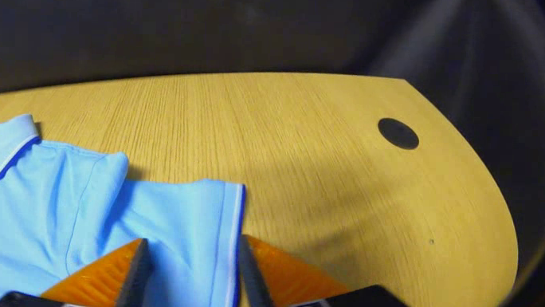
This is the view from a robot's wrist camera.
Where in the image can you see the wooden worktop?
<321, 162>

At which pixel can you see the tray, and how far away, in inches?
I don't see any tray in this image.

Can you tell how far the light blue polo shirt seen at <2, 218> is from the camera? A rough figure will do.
about 4 inches

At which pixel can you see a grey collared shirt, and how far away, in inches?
I'd need a view that shows the grey collared shirt, and this one doesn't.

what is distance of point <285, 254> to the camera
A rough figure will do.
about 5 inches

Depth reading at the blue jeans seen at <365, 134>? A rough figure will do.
I can't see the blue jeans here.

